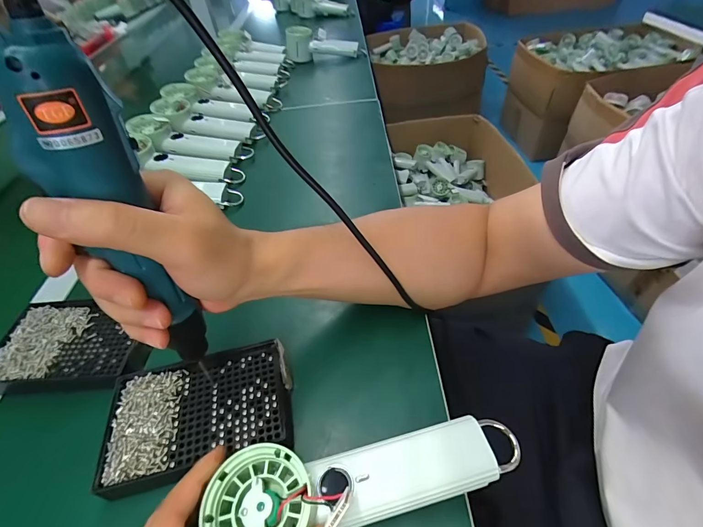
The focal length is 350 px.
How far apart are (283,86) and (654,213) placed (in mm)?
742

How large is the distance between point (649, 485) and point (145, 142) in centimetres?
68.3

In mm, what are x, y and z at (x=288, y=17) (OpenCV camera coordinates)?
(-242, -940, 1356)

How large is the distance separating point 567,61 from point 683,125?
6.214 feet

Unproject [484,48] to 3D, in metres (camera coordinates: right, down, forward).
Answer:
(0.693, -1.123, 1.851)

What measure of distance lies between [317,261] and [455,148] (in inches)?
48.10

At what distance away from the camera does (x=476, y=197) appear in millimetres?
1221

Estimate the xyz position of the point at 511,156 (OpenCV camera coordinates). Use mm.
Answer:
(568, -381, 1265)

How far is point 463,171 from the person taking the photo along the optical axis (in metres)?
1.277

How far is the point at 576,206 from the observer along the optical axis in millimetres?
258

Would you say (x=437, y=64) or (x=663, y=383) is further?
(x=437, y=64)

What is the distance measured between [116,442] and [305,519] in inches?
6.53

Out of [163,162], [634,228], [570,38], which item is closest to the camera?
[634,228]

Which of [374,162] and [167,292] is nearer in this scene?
[167,292]

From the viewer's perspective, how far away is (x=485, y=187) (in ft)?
4.324

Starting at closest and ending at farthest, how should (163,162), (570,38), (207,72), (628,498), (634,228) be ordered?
1. (634,228)
2. (628,498)
3. (163,162)
4. (207,72)
5. (570,38)

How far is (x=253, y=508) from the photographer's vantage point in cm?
20.8

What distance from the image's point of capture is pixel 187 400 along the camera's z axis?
0.292 m

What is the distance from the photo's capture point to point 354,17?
46.26 inches

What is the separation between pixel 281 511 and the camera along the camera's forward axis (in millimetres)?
205

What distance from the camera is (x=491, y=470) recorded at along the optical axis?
0.217m

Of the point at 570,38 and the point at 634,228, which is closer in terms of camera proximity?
the point at 634,228

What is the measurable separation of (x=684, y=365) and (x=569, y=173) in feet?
0.503
